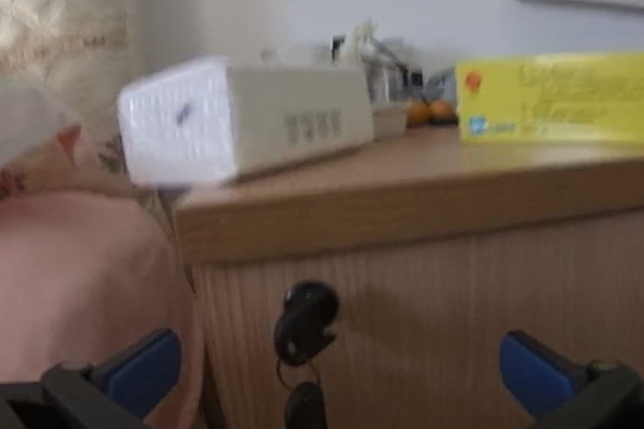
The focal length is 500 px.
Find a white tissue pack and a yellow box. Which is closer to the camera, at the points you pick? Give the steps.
White tissue pack: pixel (206, 119), depth ≈ 22.1 cm
Yellow box: pixel (607, 95), depth ≈ 24.8 cm
Comparison: 22.1 < 24.8
Closer to the camera: white tissue pack
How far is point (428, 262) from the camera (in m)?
0.210
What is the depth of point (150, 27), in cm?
57.0
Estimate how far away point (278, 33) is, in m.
0.603
